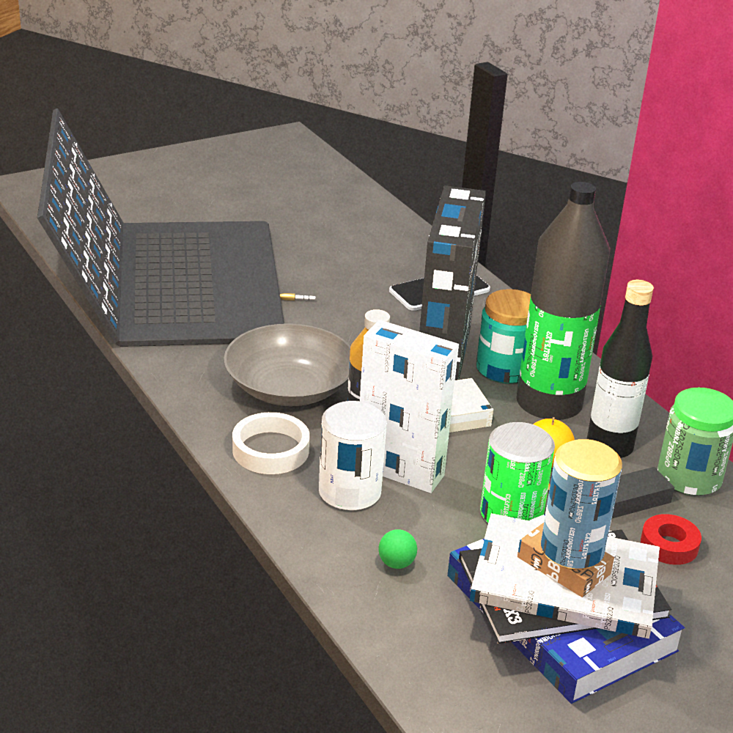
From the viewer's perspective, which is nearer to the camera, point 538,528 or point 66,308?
point 538,528

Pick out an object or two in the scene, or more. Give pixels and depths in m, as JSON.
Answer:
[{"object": "plug", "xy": [294, 297], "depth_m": 1.945}, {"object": "can", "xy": [580, 503], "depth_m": 1.316}]

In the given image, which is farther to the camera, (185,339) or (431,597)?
(185,339)

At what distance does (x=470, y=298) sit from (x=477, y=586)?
20.25 inches

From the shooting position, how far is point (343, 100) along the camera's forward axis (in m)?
4.60

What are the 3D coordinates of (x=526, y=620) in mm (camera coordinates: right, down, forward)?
(162, 258, 1362)

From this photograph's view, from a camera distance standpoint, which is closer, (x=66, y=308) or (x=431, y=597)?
(x=431, y=597)

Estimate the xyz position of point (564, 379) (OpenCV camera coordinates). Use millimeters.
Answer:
(250, 16, 1702)

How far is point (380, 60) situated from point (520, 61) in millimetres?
495

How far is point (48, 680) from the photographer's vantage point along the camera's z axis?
239.7cm

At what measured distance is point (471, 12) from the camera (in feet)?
13.86

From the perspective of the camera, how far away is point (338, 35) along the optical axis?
448.6 cm

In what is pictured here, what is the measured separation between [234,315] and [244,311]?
0.02 metres

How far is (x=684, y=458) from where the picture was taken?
159.2 centimetres

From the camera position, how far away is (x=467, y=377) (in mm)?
1808

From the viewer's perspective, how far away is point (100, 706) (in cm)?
235.4

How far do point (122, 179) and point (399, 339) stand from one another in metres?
0.90

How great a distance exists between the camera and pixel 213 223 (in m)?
2.11
